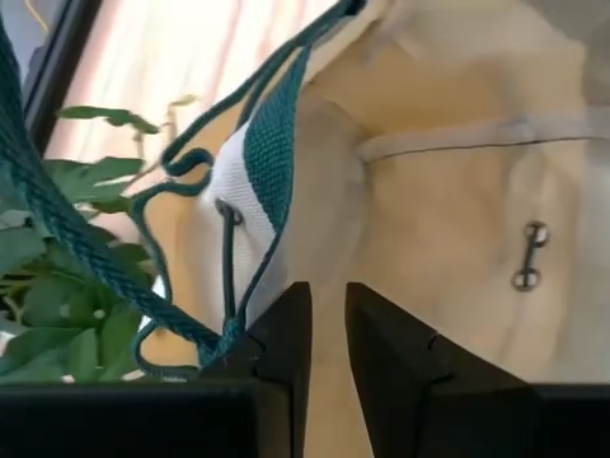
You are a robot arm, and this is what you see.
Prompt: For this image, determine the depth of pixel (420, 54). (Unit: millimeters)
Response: 163 millimeters

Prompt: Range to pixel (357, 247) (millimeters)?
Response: 196 millimeters

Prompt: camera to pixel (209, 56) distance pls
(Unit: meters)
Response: 0.312 meters

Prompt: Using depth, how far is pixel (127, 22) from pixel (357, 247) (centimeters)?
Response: 28.8 centimeters

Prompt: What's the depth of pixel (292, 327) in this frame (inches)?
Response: 3.1 inches

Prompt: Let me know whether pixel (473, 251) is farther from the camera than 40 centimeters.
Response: Nope

